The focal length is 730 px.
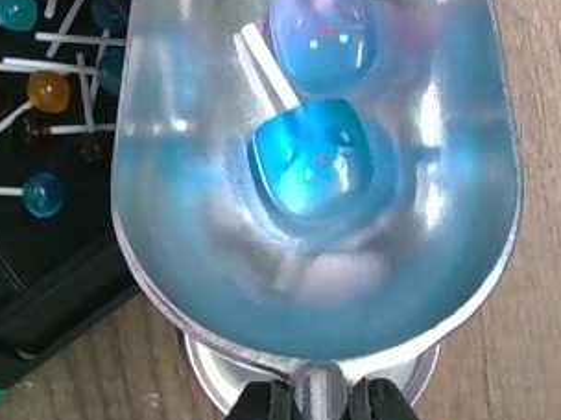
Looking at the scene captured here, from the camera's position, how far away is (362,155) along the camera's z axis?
4.50 inches

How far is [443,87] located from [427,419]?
0.576 ft

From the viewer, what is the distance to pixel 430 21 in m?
0.12

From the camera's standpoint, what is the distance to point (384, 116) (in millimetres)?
117

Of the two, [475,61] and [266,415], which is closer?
[266,415]

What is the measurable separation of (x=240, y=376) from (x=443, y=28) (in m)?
0.17

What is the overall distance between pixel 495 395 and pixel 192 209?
183mm

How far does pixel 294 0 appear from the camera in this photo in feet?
0.41

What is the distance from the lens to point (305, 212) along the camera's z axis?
11.2cm

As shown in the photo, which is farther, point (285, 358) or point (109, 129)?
point (109, 129)

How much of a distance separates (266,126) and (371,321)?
1.55 inches

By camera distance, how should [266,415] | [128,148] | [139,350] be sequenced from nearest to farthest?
[266,415] < [128,148] < [139,350]

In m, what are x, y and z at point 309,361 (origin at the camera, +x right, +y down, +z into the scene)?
(0.003, 0.018, 0.086)

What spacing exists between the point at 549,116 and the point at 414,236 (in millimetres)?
159

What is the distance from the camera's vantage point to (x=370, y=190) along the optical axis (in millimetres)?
112

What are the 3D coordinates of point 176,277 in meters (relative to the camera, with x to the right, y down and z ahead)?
(-0.014, 0.009, 0.098)

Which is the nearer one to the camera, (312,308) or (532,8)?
(312,308)

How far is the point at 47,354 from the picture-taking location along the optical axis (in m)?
0.24

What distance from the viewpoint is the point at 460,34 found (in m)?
0.11

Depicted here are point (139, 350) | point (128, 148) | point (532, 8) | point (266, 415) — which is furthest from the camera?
point (139, 350)

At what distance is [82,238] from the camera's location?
0.858 feet

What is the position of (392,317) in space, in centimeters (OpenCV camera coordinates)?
(1.4, 1.4, 9.3)
